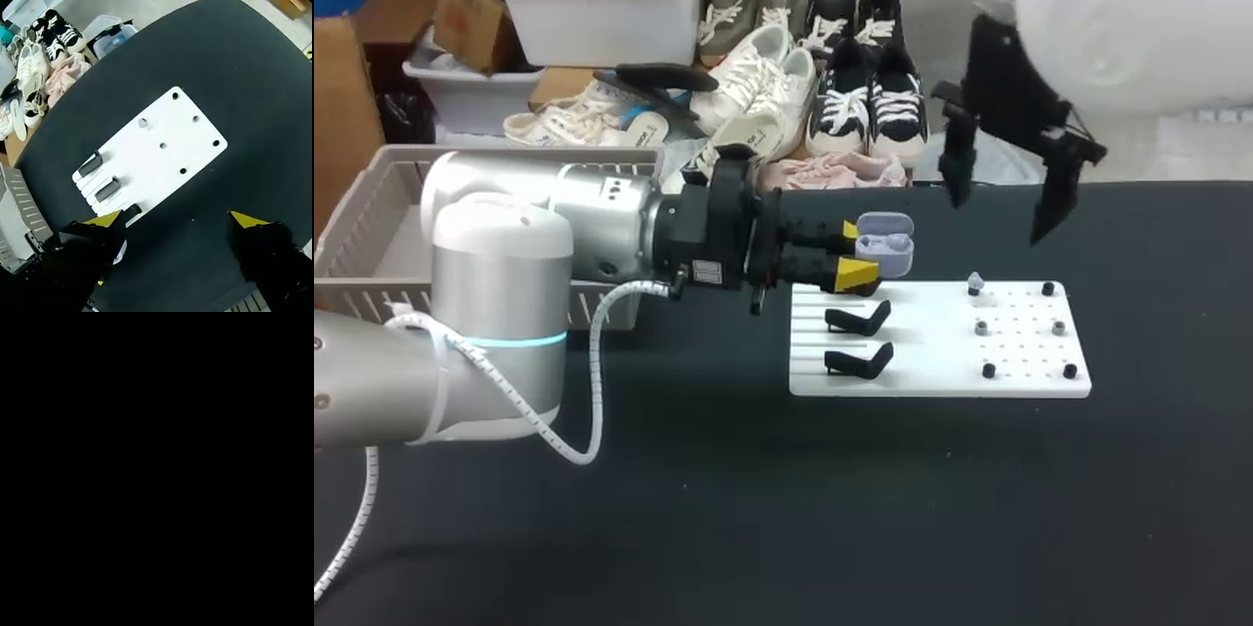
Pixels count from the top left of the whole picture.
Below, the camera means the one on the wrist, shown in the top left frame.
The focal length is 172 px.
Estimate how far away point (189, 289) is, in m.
0.305
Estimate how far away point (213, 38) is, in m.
0.349
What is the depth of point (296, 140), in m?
0.325
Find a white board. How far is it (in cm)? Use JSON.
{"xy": [149, 152], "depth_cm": 32.4}
